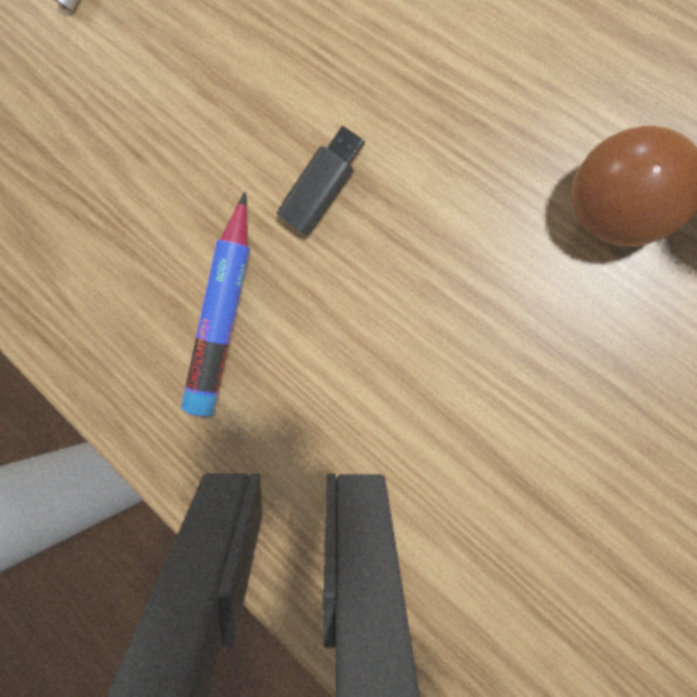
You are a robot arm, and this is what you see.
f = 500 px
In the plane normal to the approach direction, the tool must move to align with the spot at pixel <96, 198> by 4.4 inches to the left and 2.3 inches up.
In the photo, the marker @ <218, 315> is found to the left of the gripper.
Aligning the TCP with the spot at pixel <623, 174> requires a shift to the right.
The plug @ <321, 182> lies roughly 5.5 inches from the fingertips.
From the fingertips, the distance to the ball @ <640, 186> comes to 5.5 inches.
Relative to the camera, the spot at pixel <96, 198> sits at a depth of 10.0 inches.
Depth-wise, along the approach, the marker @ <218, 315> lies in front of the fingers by 4.3 inches.
